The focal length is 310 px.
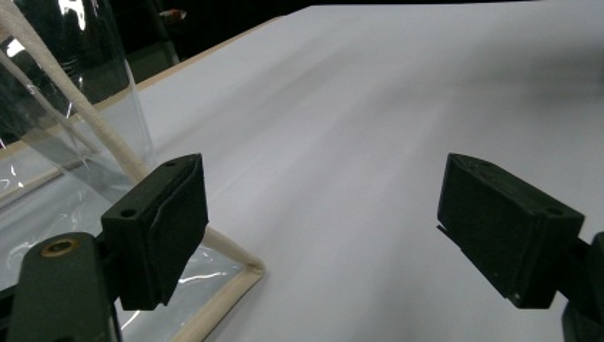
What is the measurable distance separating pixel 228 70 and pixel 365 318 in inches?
15.09

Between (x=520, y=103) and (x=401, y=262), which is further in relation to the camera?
(x=520, y=103)

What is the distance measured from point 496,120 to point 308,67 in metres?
0.232

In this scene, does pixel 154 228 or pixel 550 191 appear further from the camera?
pixel 550 191

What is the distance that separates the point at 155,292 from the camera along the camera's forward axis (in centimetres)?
7.1

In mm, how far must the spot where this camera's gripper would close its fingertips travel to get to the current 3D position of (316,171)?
121

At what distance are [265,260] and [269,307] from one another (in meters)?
0.029

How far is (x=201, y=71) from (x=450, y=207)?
0.429m

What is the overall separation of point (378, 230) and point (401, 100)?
166 millimetres

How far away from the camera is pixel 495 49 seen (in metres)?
0.369

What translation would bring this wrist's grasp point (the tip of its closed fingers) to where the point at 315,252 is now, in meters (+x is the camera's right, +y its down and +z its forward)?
(-0.002, 0.041, 0.065)

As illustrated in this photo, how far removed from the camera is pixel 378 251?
172 mm

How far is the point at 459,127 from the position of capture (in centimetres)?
25.3

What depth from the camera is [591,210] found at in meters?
0.173

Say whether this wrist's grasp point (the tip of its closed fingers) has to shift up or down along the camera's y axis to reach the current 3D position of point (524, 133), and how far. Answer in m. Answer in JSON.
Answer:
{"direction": "up", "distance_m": 0.035}

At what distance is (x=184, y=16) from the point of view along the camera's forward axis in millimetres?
1265

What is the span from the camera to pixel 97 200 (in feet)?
0.804

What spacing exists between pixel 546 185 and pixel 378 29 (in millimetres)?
387

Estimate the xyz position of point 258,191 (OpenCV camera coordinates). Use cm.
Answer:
(-3.1, 1.6, 22.6)

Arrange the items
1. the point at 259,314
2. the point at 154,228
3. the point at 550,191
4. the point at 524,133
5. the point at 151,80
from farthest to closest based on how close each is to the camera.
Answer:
the point at 151,80, the point at 524,133, the point at 550,191, the point at 259,314, the point at 154,228

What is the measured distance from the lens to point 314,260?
0.173m

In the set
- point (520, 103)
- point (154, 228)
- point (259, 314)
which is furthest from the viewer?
point (520, 103)

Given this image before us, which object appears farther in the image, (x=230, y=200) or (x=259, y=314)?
(x=230, y=200)

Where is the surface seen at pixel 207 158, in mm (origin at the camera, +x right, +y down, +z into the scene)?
(-81, -10, 269)

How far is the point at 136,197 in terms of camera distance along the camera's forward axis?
74mm

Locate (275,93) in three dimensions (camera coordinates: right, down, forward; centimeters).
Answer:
(-2.8, -8.8, 35.4)

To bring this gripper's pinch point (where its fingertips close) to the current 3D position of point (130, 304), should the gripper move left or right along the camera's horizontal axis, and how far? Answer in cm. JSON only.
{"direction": "left", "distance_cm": 5.0}
